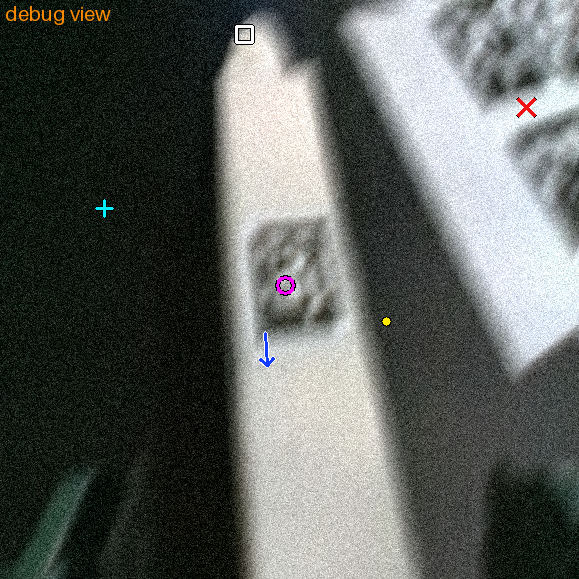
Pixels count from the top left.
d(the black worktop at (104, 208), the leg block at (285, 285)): 85 mm.
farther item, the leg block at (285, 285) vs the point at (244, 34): The point at (244, 34).
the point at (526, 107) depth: 202 mm.
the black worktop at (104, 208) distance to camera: 149 mm.
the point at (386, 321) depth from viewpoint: 141 mm.
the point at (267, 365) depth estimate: 89 mm.
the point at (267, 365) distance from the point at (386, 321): 64 mm.
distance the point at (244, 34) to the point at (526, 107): 143 mm.
